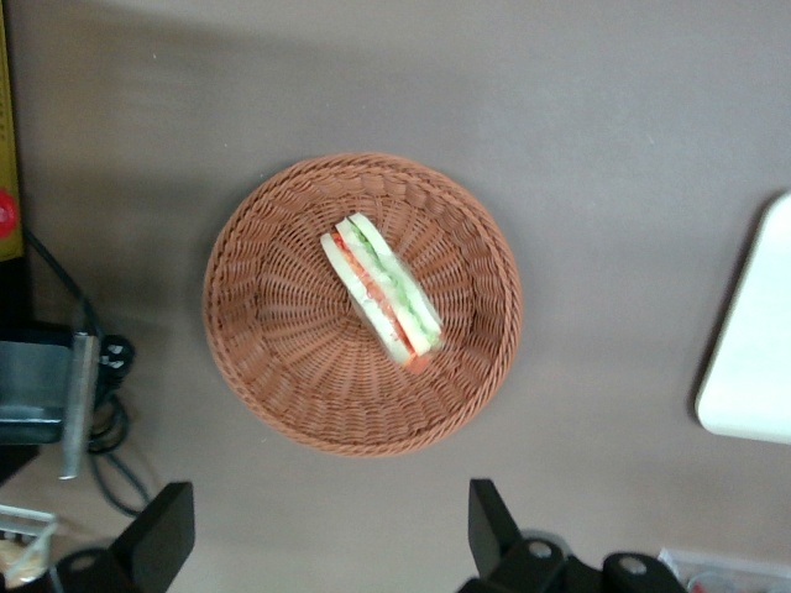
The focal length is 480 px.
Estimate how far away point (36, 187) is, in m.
0.46
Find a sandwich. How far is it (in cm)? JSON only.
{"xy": [381, 292], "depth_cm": 39.3}
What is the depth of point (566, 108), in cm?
44.2
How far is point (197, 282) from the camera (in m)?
0.49
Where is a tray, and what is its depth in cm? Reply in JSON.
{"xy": [753, 357], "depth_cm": 50.9}
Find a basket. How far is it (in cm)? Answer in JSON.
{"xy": [284, 357], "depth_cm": 49.6}
